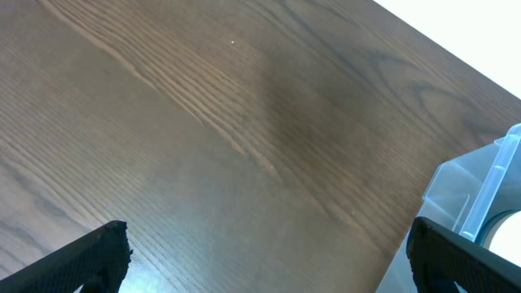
Prompt: Is the container at column 491, row 181 located at the right of the gripper, in this picture?
a. No b. Yes
Response: b

Prompt: I need the approach-axis distance from the fingertips to the container at column 491, row 181.
a. 283 mm b. 167 mm c. 479 mm
Response: b

